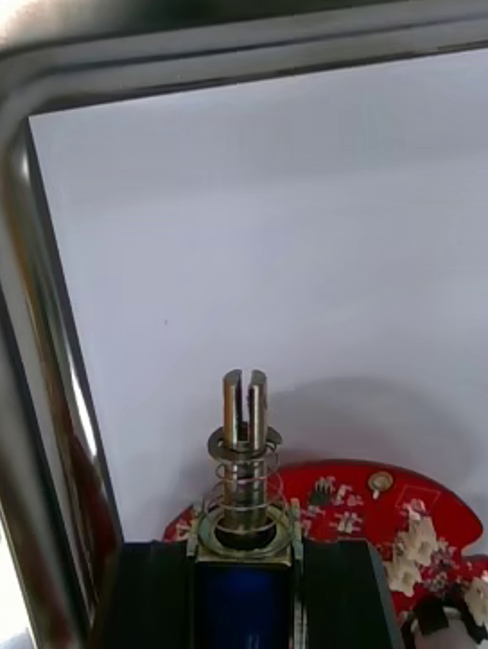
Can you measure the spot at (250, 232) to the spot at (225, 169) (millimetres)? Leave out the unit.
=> 16
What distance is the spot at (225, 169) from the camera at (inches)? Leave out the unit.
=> 6.2
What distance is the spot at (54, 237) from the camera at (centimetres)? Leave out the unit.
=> 15.9
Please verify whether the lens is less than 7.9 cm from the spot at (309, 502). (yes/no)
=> no
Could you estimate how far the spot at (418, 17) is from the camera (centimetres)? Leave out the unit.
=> 13.3
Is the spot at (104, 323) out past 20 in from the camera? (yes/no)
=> no
